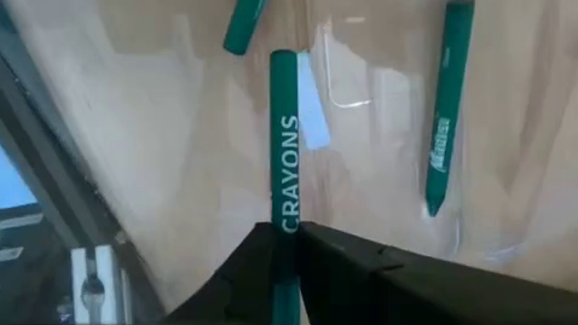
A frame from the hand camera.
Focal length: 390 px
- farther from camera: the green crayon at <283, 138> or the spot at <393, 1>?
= spot at <393, 1>
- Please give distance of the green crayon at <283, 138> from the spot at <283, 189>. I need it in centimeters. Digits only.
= 1.3
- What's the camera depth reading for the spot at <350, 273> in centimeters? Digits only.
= 7.2
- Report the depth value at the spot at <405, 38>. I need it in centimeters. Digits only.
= 13.8
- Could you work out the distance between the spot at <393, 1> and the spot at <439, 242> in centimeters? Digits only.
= 12.4
